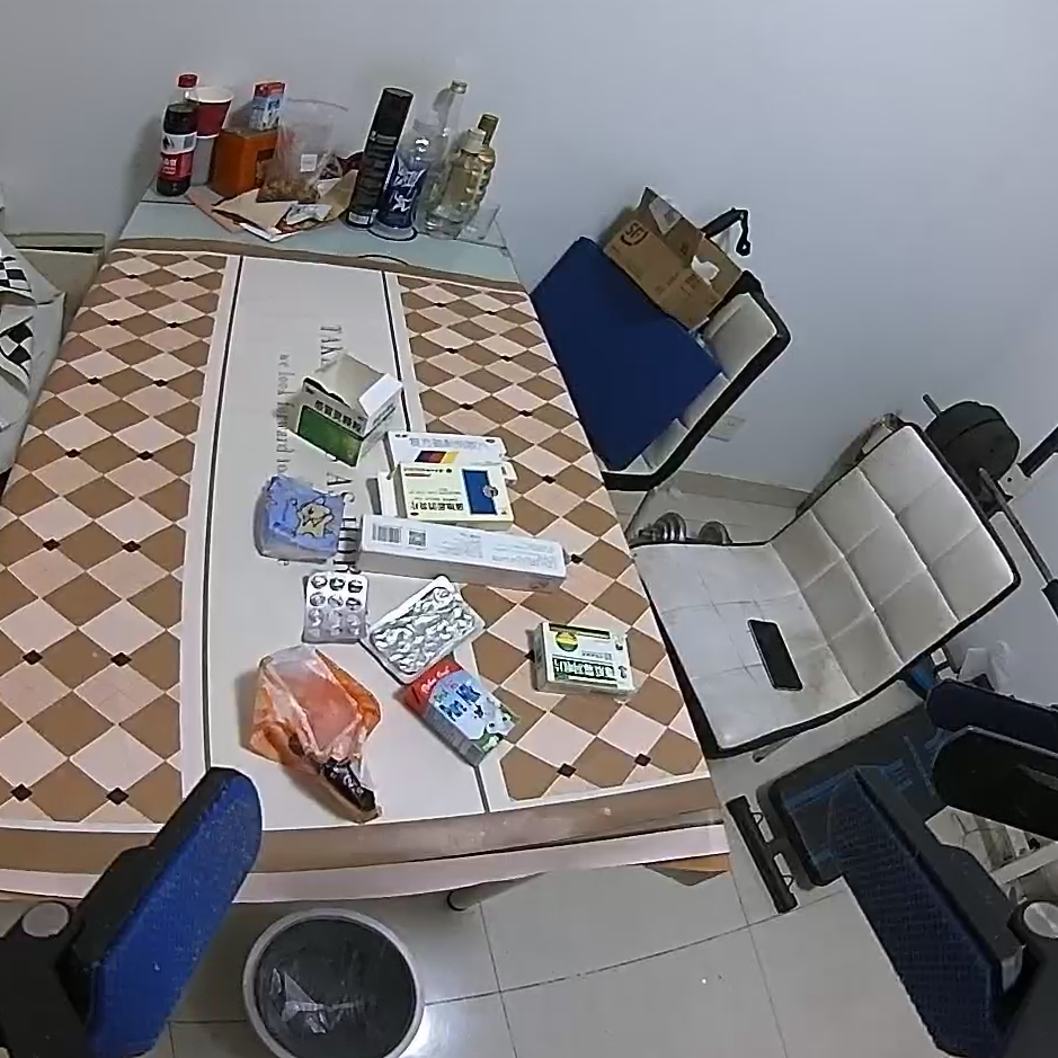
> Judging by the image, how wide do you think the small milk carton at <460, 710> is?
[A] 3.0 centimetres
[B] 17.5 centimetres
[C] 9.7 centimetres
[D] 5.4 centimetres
[D] 5.4 centimetres
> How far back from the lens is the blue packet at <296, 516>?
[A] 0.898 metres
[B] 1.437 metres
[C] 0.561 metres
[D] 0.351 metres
[C] 0.561 metres
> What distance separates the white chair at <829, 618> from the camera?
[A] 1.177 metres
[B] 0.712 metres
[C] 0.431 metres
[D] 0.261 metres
[A] 1.177 metres
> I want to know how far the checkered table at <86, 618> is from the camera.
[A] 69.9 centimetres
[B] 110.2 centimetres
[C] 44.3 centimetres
[C] 44.3 centimetres
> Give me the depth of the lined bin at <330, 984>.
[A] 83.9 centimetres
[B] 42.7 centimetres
[A] 83.9 centimetres
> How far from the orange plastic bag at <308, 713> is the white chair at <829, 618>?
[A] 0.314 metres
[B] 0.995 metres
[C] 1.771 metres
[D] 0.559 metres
[B] 0.995 metres
